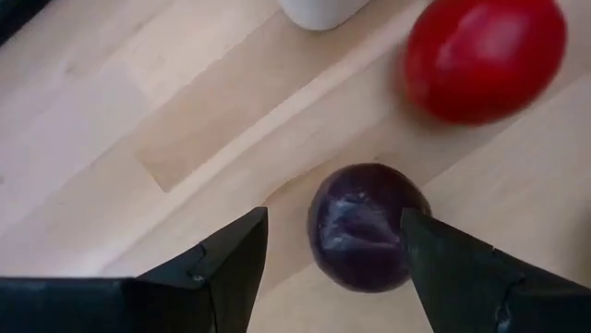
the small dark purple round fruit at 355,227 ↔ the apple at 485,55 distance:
93 mm.
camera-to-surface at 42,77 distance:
200 mm.
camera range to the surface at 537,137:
184 mm.
